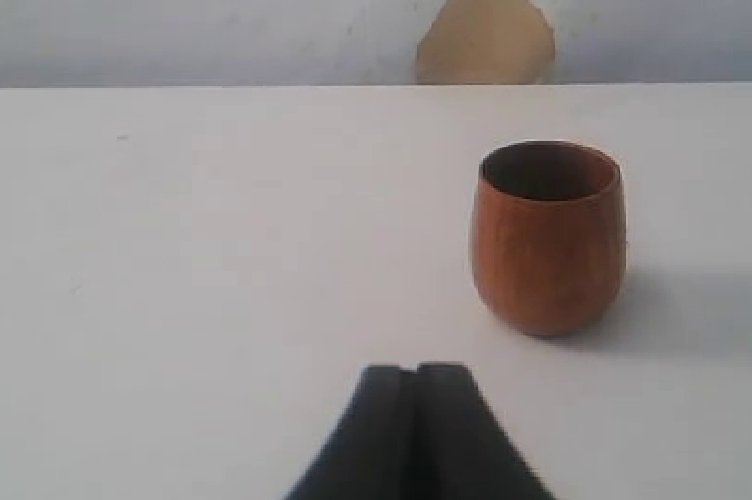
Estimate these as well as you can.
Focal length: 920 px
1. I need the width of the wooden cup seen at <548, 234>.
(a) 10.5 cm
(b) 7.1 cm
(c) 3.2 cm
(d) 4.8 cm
b
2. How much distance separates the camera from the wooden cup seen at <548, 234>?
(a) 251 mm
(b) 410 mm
b
